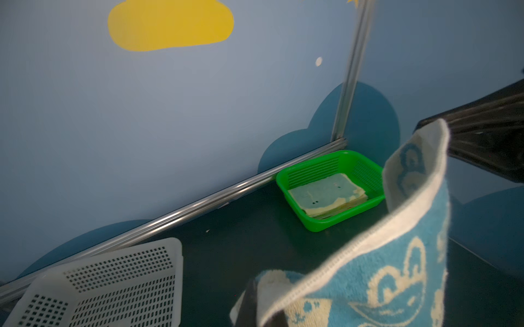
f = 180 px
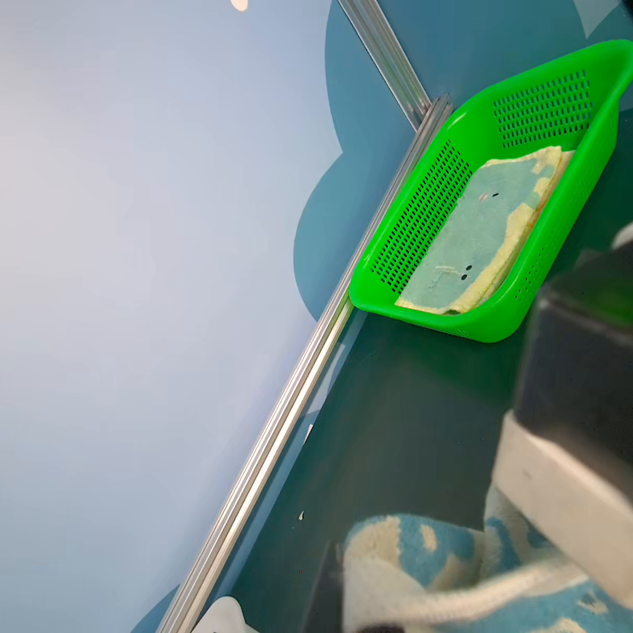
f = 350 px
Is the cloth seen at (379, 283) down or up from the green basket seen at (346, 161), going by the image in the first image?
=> Down.
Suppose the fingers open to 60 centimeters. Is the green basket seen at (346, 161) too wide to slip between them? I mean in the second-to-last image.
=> Nope.
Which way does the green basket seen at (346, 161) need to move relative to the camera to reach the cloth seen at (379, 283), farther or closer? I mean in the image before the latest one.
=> Closer.
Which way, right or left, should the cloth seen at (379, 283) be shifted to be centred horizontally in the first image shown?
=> Left.
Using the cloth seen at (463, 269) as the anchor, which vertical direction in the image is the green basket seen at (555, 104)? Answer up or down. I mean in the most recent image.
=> Up.
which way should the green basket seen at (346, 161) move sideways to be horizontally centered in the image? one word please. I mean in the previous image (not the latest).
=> Left.
